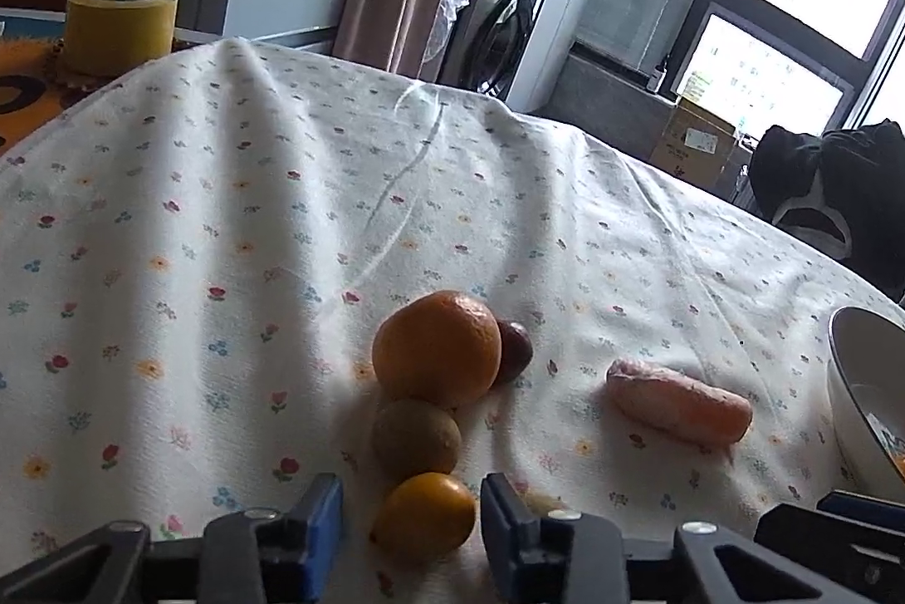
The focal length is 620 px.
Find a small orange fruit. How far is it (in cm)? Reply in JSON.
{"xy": [428, 515], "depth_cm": 16.2}
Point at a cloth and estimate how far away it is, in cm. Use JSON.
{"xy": [843, 189], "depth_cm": 100.2}
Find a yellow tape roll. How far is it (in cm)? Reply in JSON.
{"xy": [119, 24], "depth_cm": 33.0}
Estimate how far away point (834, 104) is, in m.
2.16
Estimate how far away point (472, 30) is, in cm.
154.1
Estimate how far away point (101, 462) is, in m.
0.16
